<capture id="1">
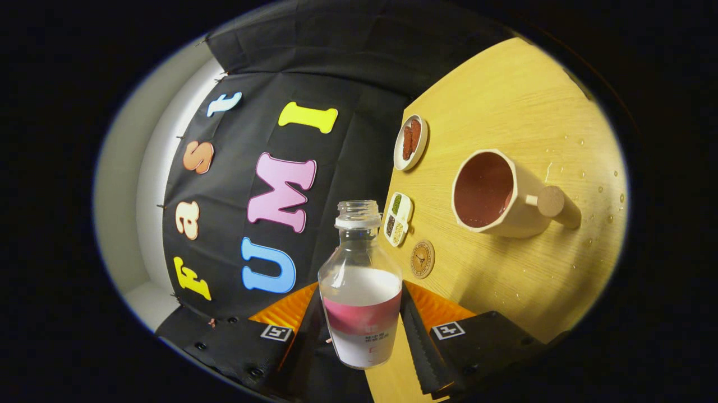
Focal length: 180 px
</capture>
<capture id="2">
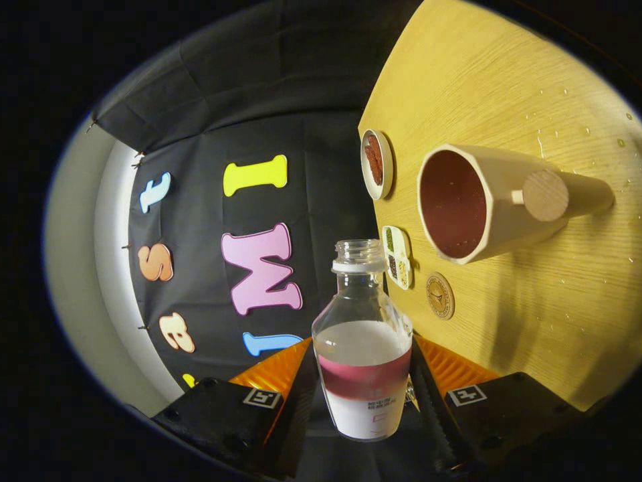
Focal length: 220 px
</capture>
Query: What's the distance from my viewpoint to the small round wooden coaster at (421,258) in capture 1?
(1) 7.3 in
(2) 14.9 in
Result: 2
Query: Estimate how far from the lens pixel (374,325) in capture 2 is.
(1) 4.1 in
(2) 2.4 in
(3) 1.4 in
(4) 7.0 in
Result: 1
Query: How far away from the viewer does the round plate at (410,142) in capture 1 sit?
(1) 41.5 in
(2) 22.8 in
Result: 2
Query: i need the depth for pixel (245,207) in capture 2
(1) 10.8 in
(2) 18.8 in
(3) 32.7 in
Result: 3
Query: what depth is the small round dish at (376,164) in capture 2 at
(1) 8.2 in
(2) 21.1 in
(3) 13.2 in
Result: 2
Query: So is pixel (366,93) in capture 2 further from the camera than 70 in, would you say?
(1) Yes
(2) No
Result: 2
